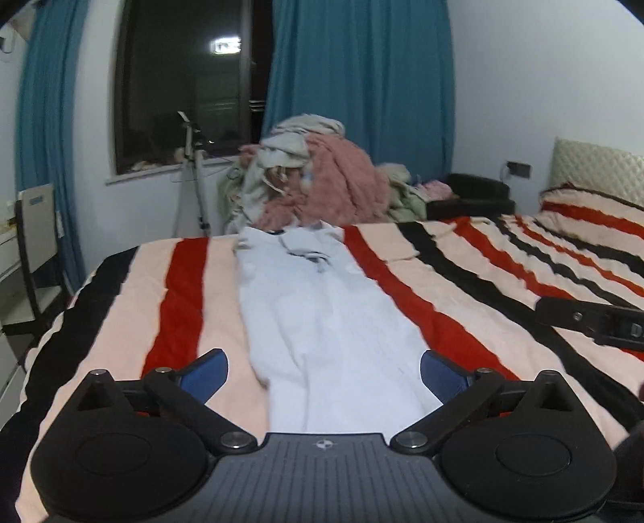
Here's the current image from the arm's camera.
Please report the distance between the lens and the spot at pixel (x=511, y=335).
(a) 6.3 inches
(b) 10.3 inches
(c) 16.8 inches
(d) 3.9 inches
c
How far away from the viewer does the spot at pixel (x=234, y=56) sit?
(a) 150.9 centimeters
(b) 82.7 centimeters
a
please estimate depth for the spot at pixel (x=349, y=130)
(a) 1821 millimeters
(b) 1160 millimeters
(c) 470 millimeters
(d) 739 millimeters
a
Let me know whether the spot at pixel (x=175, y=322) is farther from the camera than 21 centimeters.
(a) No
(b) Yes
b
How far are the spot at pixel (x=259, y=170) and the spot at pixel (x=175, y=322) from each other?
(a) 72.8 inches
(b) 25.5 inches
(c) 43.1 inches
c
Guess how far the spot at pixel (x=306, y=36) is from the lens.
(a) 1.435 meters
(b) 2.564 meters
a
